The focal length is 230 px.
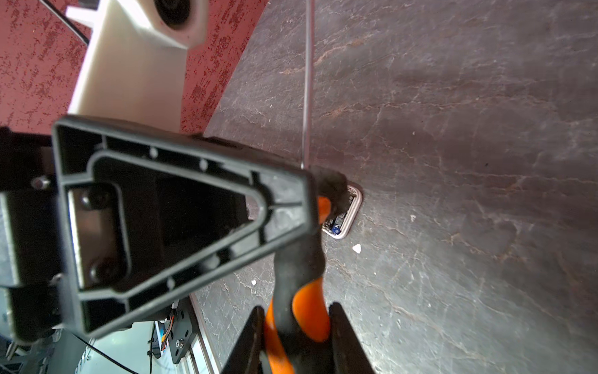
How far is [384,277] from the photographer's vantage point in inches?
8.27

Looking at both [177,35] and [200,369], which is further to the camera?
[200,369]

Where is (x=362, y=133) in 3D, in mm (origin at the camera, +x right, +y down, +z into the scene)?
(74, -58, 271)

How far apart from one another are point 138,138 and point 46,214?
0.164 feet

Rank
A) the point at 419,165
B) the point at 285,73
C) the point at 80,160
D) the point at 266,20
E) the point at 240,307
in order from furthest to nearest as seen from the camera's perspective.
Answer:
the point at 266,20, the point at 285,73, the point at 240,307, the point at 419,165, the point at 80,160

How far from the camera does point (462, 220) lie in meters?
0.187

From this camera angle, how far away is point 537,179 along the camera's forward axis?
0.166 metres

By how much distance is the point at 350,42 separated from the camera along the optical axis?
1.087 feet

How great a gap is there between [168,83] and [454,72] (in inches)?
9.78

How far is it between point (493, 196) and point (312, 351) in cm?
18.3

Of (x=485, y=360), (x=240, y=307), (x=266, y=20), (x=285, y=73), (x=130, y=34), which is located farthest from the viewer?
(x=266, y=20)

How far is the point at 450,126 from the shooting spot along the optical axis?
8.37 inches

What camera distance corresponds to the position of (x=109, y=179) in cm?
7.0

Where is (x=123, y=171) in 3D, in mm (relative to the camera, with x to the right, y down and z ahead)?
(-57, -5, 73)

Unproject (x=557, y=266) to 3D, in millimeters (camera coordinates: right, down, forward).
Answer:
(162, 47, 149)

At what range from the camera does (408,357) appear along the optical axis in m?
0.182

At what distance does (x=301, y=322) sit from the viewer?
7.4 cm

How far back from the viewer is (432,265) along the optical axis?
19.0 cm

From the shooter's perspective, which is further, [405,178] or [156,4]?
[405,178]

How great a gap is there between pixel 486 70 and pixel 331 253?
0.701 feet

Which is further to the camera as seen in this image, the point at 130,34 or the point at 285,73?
the point at 285,73

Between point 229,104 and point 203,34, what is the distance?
1.472 feet

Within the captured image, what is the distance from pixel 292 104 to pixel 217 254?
34.4 cm
